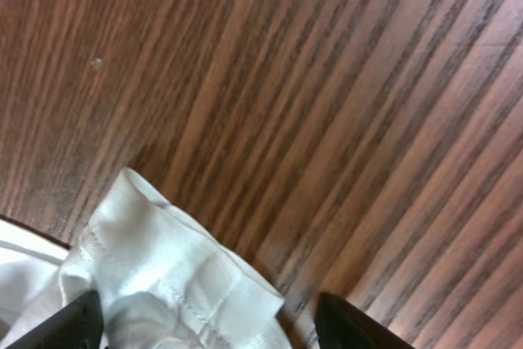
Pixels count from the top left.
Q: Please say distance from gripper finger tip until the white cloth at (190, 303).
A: 11 millimetres.
